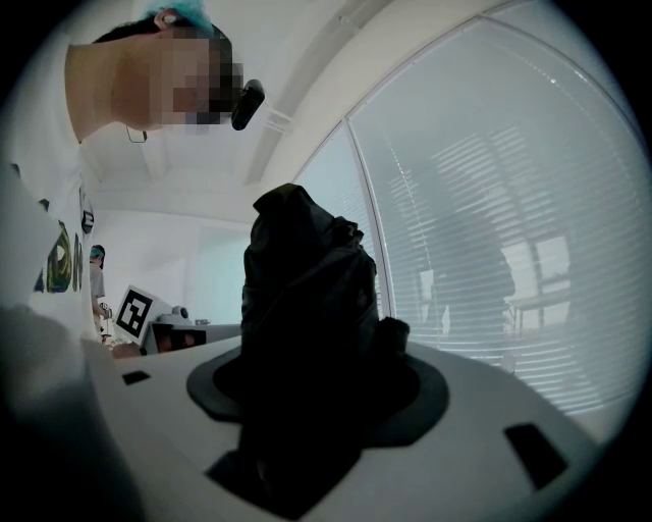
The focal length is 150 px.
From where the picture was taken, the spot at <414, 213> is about 516 mm away.
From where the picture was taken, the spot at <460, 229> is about 384 mm away.
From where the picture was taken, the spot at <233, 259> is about 2137 mm away.
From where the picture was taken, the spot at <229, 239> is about 2198 mm away.
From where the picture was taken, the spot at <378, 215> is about 645 mm away.
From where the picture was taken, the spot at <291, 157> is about 1546 mm away.
